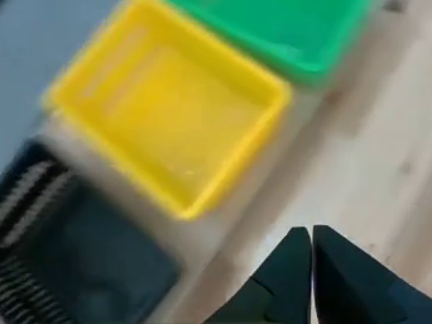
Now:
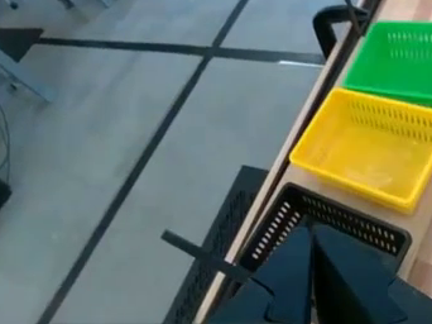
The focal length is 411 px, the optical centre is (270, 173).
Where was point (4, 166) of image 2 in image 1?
out of view
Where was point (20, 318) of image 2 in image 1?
out of view
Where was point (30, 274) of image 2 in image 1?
out of view
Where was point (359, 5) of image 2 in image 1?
out of view
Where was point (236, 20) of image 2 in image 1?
out of view
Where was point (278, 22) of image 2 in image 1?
out of view
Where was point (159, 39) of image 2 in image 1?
out of view
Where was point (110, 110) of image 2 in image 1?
out of view
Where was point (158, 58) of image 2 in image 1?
out of view
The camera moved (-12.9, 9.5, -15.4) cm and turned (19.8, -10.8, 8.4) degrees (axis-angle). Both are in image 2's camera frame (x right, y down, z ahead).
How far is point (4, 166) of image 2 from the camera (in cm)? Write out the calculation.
In image 1: out of view, so can't triangulate
Depth by eye ≈ 263.1 cm
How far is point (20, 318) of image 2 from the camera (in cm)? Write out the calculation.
In image 1: out of view, so can't triangulate
Depth by eye ≈ 190.7 cm
